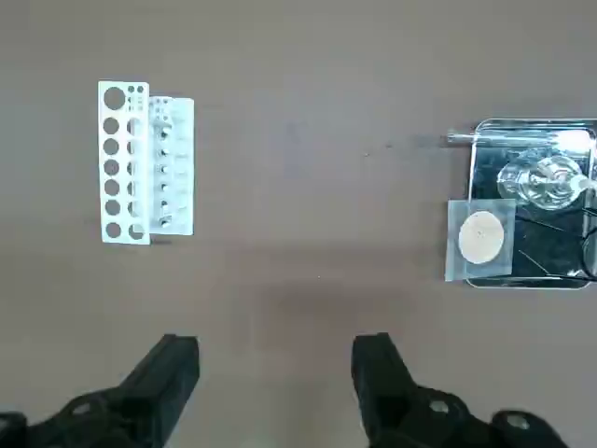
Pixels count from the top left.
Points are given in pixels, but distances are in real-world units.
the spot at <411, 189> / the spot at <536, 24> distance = 11.8 inches
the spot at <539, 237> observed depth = 22.6 inches
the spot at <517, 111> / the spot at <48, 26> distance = 29.4 inches
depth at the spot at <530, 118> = 21.6 inches
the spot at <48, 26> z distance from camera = 22.4 inches
